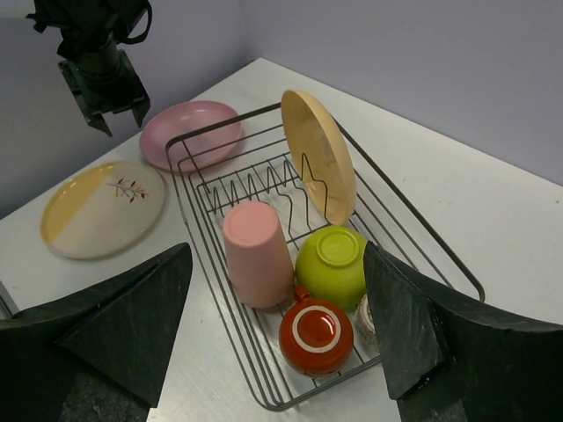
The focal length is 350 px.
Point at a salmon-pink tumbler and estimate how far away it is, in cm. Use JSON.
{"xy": [259, 259], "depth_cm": 36.8}
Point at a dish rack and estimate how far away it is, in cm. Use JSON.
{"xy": [259, 171], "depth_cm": 62.2}
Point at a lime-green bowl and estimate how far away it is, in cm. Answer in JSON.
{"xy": [329, 265], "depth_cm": 41.8}
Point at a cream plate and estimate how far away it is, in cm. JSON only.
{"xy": [106, 207], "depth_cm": 59.3}
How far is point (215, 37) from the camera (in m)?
0.800
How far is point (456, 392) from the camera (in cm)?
6.8
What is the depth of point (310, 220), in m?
0.547
